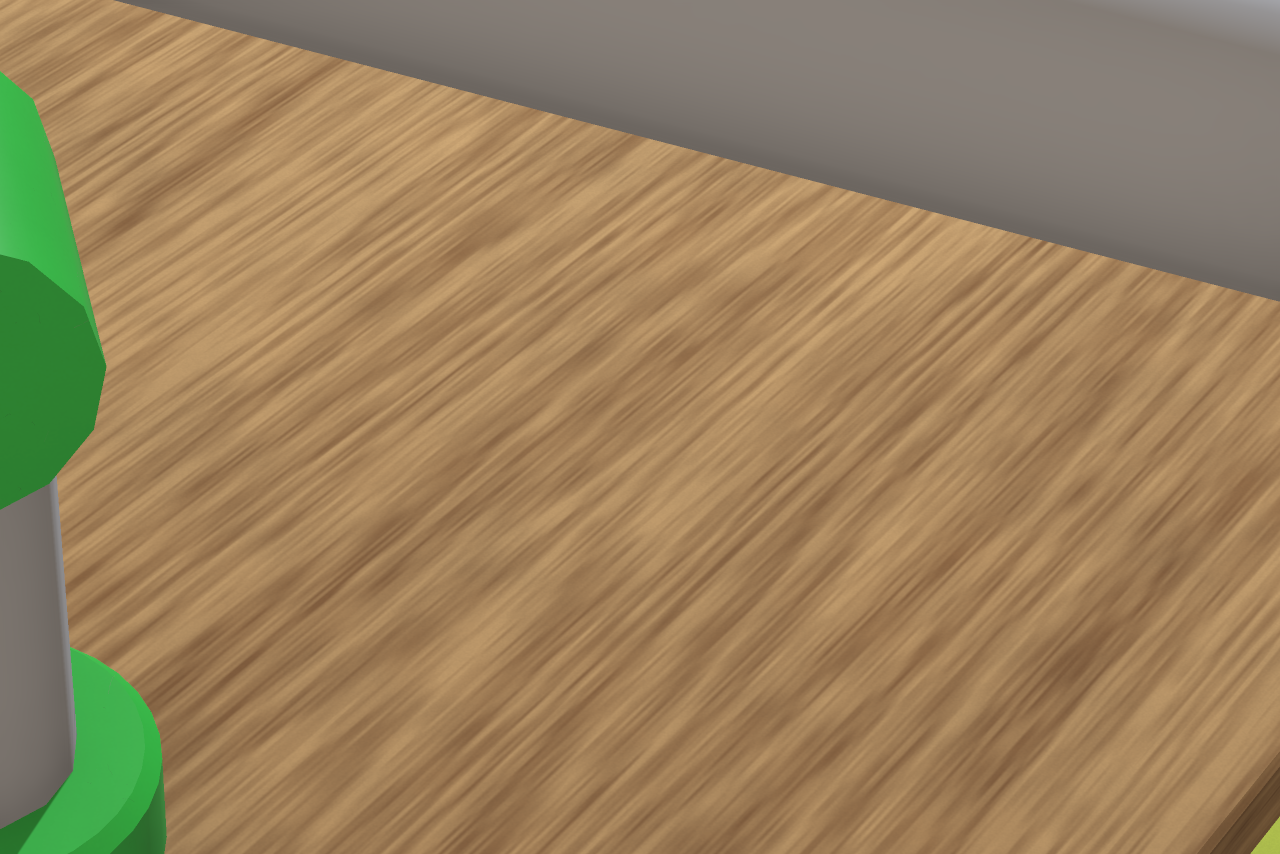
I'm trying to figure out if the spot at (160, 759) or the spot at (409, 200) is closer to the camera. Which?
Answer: the spot at (160, 759)
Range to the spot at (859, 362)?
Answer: 1019 millimetres
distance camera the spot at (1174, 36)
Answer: 590 millimetres
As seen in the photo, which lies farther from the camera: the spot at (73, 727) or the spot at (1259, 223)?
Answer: the spot at (73, 727)
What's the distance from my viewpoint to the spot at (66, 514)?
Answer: 946 millimetres
